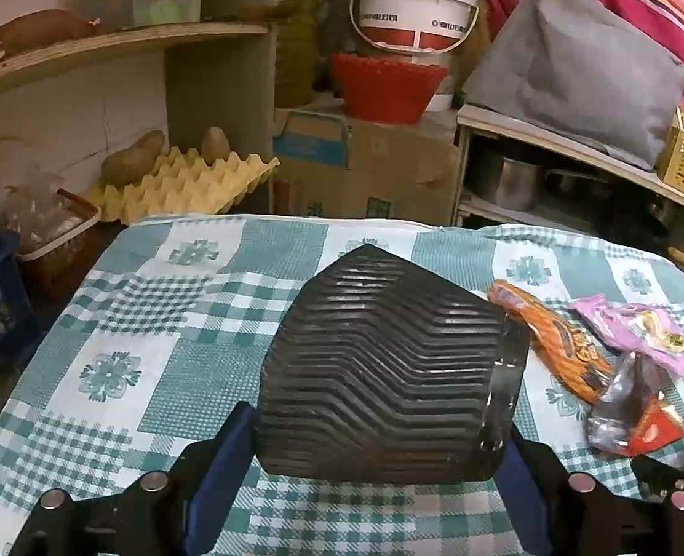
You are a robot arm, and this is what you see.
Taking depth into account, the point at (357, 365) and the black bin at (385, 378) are 0.3 inches apart.
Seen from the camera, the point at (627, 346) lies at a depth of 9.4 inches.
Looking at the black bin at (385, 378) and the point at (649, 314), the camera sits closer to the black bin at (385, 378).
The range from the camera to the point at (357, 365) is 3.9 inches.
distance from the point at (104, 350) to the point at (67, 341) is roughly 1.7 inches
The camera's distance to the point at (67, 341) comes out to 9.3 inches.
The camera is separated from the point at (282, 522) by 6.0 inches.
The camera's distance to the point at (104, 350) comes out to 9.2 inches.
